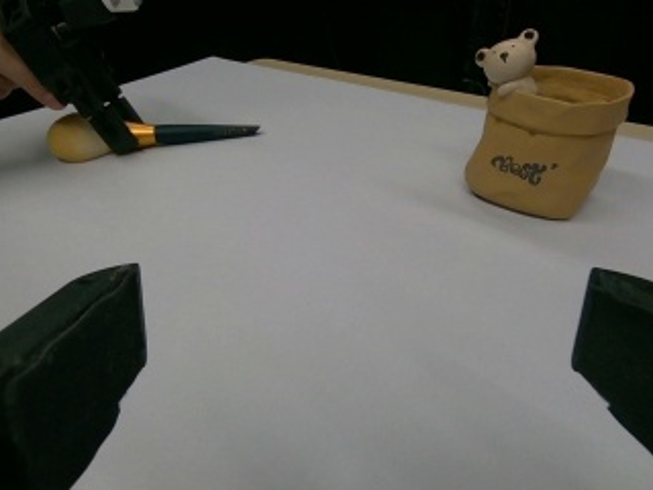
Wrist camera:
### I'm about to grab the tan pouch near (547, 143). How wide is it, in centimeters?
7.2 centimeters

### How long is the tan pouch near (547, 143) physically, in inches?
4.0 inches

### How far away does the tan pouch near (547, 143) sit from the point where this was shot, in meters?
0.257 meters

